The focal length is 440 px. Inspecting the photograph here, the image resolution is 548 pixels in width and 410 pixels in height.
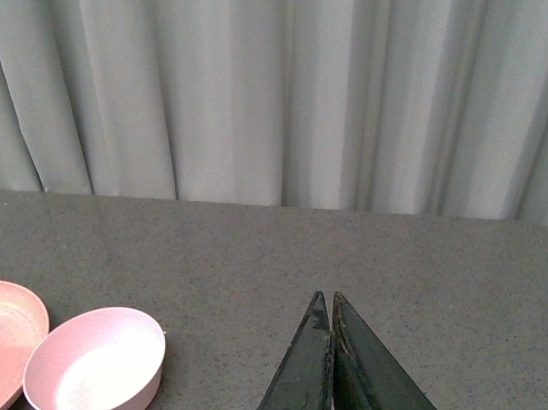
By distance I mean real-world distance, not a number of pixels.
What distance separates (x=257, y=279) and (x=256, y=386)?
0.509 ft

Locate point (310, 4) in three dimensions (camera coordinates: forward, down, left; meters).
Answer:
(0.564, -0.258, -0.047)

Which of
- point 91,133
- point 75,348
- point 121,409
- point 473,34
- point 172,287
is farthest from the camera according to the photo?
point 91,133

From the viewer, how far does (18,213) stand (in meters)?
0.676

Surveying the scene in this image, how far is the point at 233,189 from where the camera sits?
705 mm

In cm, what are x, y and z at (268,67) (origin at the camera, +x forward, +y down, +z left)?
(59.9, -18.7, 0.7)

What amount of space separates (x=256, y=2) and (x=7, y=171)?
0.488 m

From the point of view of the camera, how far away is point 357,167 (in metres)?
0.682

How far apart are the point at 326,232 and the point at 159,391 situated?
12.48 inches

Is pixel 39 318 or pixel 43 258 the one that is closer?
pixel 39 318

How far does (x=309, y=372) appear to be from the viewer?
0.242ft

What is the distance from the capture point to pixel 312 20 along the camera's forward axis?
57.3cm

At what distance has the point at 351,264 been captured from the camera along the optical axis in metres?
0.569

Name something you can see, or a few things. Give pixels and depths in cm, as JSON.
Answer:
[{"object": "bowl", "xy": [94, 368], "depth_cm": 42.5}]

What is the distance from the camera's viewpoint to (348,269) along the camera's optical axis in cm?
56.3

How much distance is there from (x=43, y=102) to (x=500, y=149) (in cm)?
66.2

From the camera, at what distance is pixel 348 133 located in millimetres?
641

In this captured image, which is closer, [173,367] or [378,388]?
[378,388]
